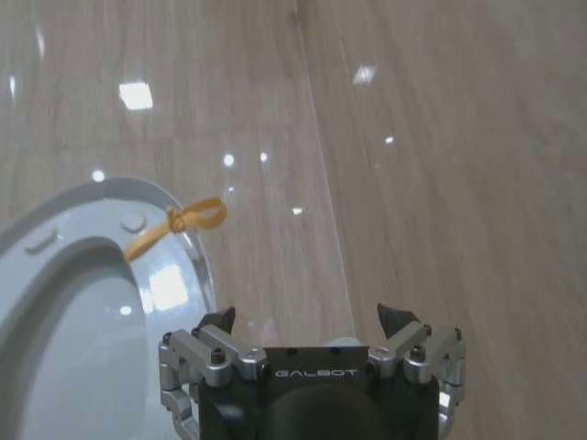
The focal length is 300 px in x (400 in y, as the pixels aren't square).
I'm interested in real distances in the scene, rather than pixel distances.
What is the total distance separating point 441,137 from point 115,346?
475 millimetres

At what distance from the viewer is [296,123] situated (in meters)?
0.793

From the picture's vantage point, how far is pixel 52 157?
0.672 metres

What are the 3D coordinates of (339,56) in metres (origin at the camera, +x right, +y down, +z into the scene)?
(0.087, -0.254, 0.581)

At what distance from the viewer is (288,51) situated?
2.863ft

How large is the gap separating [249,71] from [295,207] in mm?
342

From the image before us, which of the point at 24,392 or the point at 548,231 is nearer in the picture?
the point at 548,231

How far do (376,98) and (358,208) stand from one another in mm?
163

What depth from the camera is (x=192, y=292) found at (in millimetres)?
405

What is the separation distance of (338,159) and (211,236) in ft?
1.028

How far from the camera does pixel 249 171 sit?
73.0 cm

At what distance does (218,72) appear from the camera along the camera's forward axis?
2.676 feet

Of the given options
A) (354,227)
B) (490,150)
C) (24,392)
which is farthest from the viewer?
(354,227)

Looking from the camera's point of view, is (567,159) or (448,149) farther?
(448,149)

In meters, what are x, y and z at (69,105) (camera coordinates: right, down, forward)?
(-0.557, -0.226, 0.720)

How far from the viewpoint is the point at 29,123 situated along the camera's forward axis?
689 millimetres

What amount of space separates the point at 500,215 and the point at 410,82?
17.2cm

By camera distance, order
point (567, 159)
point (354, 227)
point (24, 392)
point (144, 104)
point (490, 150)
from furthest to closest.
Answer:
point (144, 104), point (354, 227), point (24, 392), point (490, 150), point (567, 159)

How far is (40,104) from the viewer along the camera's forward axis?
0.708 m

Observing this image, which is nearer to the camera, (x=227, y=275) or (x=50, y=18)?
(x=227, y=275)

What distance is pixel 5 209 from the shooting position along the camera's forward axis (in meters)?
0.620

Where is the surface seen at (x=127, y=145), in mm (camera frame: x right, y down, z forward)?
(-406, -150, 708)

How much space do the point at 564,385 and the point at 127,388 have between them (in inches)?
18.58
